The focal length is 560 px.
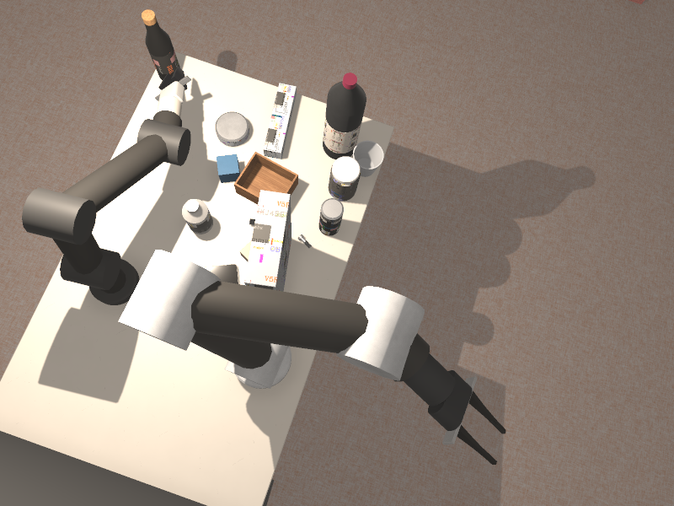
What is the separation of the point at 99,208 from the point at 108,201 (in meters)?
0.02

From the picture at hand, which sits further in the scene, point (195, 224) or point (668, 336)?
point (668, 336)

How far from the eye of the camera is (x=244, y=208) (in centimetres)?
142.1

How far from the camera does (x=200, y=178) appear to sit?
1.43 m

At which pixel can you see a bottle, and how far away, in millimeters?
(159, 45), 1354 millimeters

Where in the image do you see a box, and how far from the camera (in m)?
[270,242], 1.085 m

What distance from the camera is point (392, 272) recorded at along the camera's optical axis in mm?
2199

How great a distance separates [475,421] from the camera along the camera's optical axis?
2.08 m

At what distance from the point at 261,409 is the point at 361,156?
67.4 centimetres

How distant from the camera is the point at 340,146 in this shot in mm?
1395

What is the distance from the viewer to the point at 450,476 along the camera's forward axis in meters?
2.02

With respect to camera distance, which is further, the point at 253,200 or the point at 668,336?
the point at 668,336

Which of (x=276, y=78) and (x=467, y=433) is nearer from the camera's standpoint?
(x=467, y=433)

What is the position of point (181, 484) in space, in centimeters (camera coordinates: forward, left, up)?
(124.6, 34.3, -51.1)

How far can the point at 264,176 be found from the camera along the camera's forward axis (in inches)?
56.85

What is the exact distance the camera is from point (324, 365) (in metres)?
2.09

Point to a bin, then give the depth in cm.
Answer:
(264, 178), 144.3 cm

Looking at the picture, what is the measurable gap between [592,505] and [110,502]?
173.4 cm

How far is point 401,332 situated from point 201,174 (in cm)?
80.4

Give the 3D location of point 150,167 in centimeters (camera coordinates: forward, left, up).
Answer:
(116.4, 38.5, 17.6)
